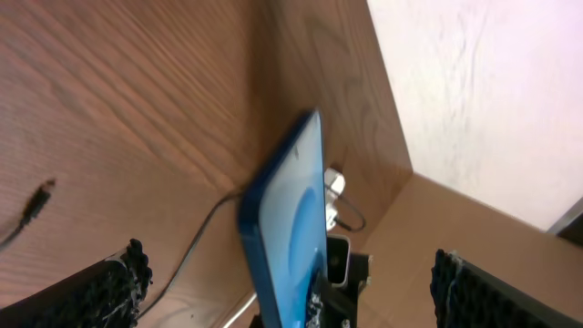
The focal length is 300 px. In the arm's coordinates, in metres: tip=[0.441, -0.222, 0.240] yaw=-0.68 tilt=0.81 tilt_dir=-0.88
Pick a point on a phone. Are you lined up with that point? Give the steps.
Phone: at (282, 214)
Where the gripper would land if lowered straight down: (270, 252)
Gap right in the image ≈ 0.011 m
Gap up in the image ≈ 0.007 m
Image right, in the arm's axes = (cos(yaw), sin(yaw)) = (cos(-0.68), sin(-0.68)) = (0.778, -0.629)
Image up, in the arm's axes = (-sin(yaw), cos(yaw)) = (0.629, 0.778)
Move = gap right × image right + gap up × image up = 0.011 × (0.778, -0.629) + 0.007 × (0.629, 0.778) = (0.013, -0.001) m
Goal = tip + move = (0.441, -0.222) + (0.013, -0.001) = (0.454, -0.223) m
Length of the move = √(0.013² + (-0.001)²) = 0.013 m
Lined up (within 0.02 m)? 0.013 < 0.02, so yes
